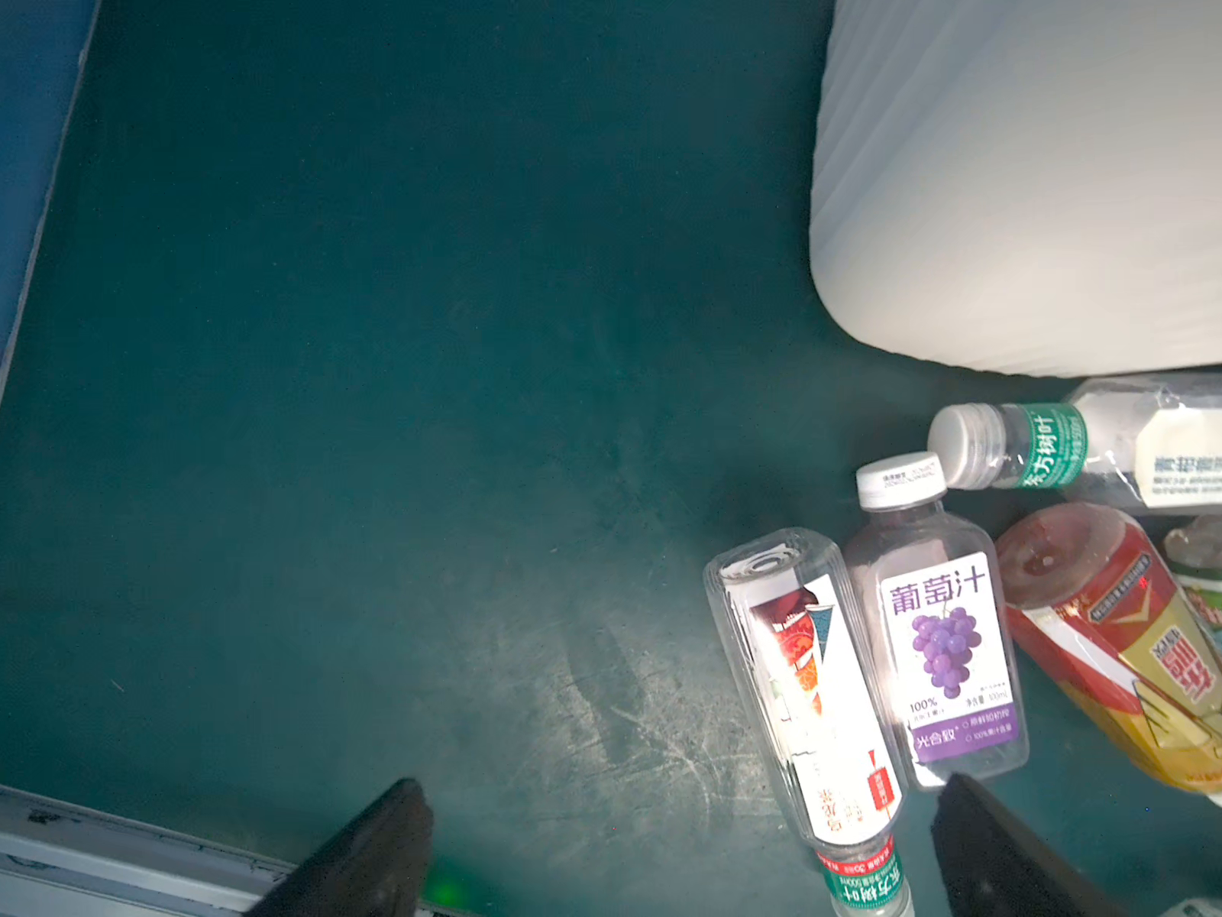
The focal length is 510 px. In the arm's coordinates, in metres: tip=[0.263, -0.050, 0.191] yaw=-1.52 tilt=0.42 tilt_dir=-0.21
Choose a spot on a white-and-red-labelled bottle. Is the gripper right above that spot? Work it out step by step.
White-and-red-labelled bottle: pixel (806, 698)
Where the gripper would land: (643, 561)
Gap right in the picture ≈ 0.066 m
Gap up in the picture ≈ -0.043 m
Picture right, in the arm's axes = (cos(yaw), sin(yaw)) = (cos(-1.52), sin(-1.52)) = (0.051, -0.999)
Picture up, in the arm's axes = (-sin(yaw), cos(yaw)) = (0.999, 0.051)
Move = gap right * picture right + gap up * picture up = 0.066 * (0.051, -0.999) + (-0.043) * (0.999, 0.051) = (-0.040, -0.068) m
New position = tip + move = (0.263, -0.050) + (-0.040, -0.068) = (0.223, -0.118) m
Distance to move = sqrt((-0.040)^2 + (-0.068)^2) = 0.079 m
Lined up (within 0.02 m)? 0.079 >= 0.02, so no
